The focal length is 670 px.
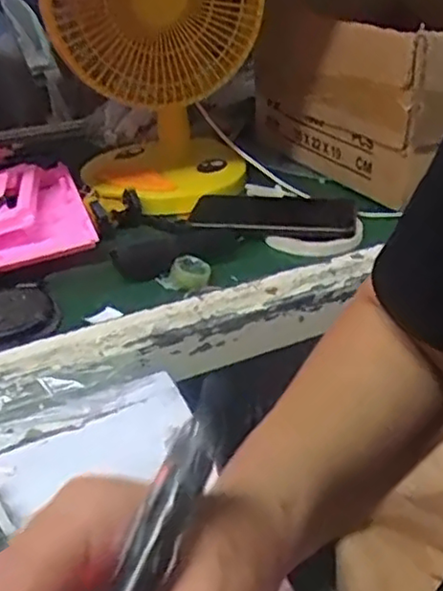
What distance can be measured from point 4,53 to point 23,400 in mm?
1892

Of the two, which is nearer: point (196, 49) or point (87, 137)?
point (196, 49)

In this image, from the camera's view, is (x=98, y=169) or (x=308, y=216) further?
(x=98, y=169)

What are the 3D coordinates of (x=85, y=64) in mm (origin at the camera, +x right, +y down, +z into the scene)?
(-129, -221, 641)

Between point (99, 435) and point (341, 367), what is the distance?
177 millimetres

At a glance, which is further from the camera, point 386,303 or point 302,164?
point 302,164

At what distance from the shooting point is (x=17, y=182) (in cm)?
68.1

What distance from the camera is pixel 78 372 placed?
19.32 inches

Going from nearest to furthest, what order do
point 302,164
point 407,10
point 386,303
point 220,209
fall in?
1. point 386,303
2. point 220,209
3. point 302,164
4. point 407,10

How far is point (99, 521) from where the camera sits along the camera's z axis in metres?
0.200

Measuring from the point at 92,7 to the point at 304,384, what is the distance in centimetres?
47.3

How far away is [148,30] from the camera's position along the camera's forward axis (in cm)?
66.9

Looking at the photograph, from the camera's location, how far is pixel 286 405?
35.0 centimetres

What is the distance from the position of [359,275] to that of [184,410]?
0.203 m

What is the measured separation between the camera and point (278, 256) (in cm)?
63.2

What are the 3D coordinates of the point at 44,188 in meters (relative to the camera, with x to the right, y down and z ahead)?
(-0.183, -0.111, 0.705)

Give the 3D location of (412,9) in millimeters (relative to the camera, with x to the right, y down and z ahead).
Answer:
(266, -399, 910)

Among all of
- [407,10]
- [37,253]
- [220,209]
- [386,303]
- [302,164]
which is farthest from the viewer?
[407,10]

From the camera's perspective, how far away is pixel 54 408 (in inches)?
18.50

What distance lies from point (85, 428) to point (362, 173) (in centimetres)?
42.6

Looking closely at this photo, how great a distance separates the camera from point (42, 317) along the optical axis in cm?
54.8

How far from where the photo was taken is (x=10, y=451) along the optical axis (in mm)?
442

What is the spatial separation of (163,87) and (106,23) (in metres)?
0.082
